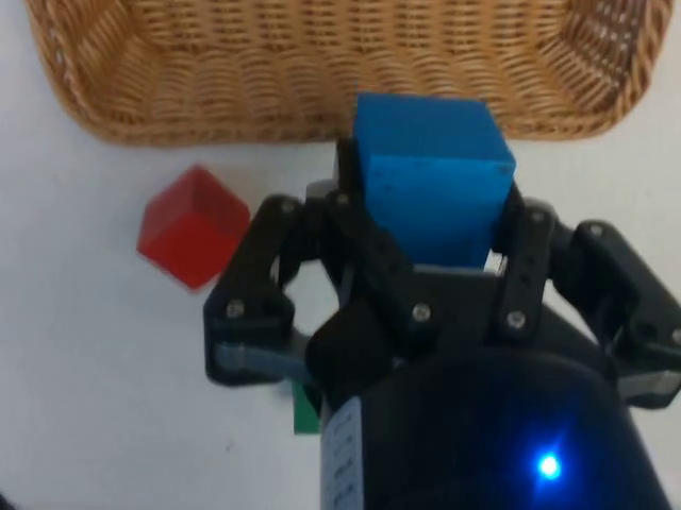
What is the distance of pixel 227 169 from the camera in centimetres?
42.1

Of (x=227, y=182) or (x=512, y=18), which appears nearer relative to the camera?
(x=512, y=18)

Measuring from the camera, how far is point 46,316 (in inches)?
19.29

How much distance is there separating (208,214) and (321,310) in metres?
0.150

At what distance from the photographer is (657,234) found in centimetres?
48.7

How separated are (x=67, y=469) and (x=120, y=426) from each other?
0.285ft

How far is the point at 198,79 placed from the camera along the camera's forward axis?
1.134 feet

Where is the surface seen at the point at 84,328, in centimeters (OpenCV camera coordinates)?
(-19.9, 4.8, 50.2)

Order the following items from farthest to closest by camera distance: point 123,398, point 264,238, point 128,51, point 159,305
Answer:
point 123,398
point 159,305
point 128,51
point 264,238

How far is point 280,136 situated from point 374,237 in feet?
0.595

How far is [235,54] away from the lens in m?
0.354

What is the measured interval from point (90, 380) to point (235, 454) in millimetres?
159

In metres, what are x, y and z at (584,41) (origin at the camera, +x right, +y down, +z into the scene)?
(0.131, -0.122, 0.354)

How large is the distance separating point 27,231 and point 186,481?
321 millimetres

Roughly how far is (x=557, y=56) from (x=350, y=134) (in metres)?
0.131

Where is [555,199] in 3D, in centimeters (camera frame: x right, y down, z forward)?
(15.0, -4.7, 45.8)

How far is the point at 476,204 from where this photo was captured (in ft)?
0.641

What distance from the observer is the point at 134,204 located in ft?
1.421

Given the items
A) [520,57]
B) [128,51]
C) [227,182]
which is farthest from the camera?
[227,182]

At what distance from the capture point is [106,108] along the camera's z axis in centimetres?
32.2

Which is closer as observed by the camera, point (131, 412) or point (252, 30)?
point (252, 30)

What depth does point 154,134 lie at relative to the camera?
0.324 meters
